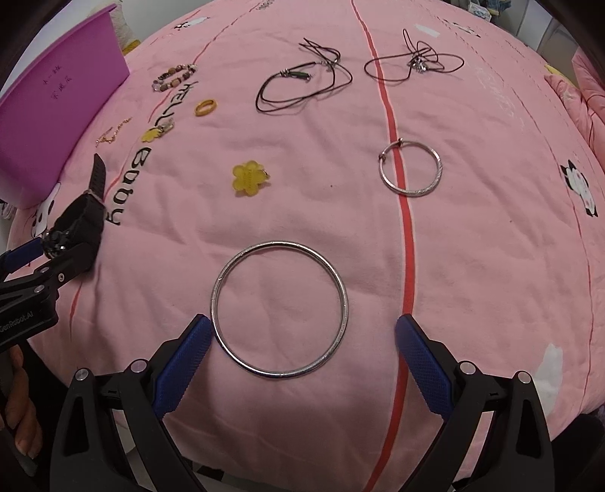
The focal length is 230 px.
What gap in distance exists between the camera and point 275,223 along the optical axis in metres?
0.128

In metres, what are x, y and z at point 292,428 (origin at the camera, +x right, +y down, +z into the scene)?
(-0.006, 0.087, 0.096)

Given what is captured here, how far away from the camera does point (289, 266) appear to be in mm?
121

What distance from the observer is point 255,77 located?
179 millimetres

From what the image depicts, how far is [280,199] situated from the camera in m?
0.133

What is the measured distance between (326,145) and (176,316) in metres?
0.143

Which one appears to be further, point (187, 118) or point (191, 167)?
point (187, 118)

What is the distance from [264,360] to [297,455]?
0.193 feet

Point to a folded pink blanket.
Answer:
(590,87)

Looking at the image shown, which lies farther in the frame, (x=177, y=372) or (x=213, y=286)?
(x=213, y=286)

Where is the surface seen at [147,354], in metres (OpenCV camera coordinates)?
(-0.094, 0.058, 0.108)

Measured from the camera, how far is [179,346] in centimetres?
8.0

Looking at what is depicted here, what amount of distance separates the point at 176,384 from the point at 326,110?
19.6 cm

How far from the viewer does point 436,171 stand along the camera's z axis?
0.133 m

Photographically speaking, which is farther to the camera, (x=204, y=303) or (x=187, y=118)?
(x=187, y=118)

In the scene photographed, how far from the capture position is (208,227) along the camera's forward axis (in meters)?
0.130

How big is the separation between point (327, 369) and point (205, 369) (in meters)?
0.064

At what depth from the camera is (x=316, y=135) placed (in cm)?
14.6
